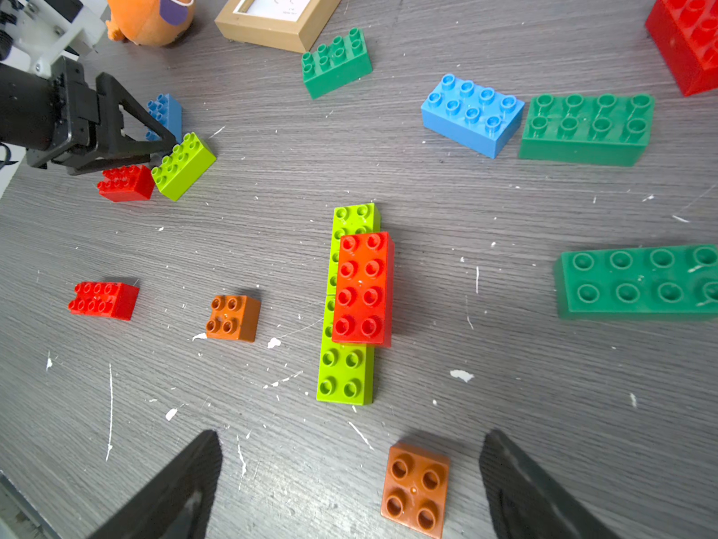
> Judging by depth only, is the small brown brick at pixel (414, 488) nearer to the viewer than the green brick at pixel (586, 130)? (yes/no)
Yes.
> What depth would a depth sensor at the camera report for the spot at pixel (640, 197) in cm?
17.7 centimetres.
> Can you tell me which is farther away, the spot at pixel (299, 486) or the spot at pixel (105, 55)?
The spot at pixel (105, 55), it's more distant.
